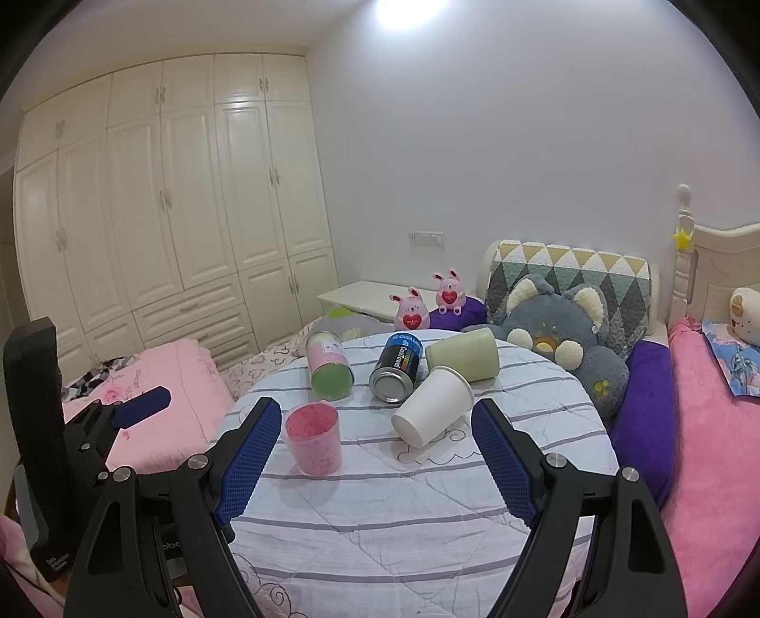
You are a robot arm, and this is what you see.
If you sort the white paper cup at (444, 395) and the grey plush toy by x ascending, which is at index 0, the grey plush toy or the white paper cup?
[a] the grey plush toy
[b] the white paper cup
b
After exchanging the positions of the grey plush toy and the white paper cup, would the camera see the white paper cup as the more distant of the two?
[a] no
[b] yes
b
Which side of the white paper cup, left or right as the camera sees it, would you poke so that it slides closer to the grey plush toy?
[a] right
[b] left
b
